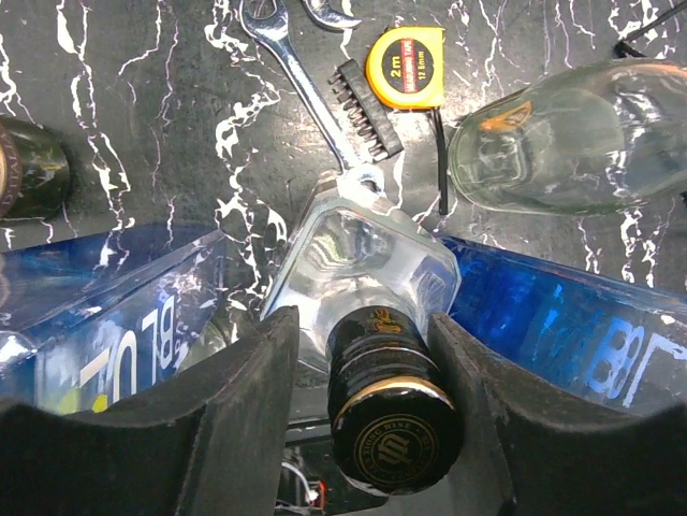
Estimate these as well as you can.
is the camera less than 15 centimetres away from the black-capped bottle seen at column 391, row 419
a) Yes b) No
-> a
distance from camera to the spot at column 159, row 156?
a) 74.6 centimetres b) 34.8 centimetres
-> b
Can you tell how far the spot at column 76, row 341 is from the camera?
a) 18.2 centimetres b) 11.2 centimetres c) 47.9 centimetres d) 29.5 centimetres
-> b
Answer this for the image: the spot at column 208, row 235 closer to the camera than the spot at column 582, row 168?
a) Yes b) No
-> b
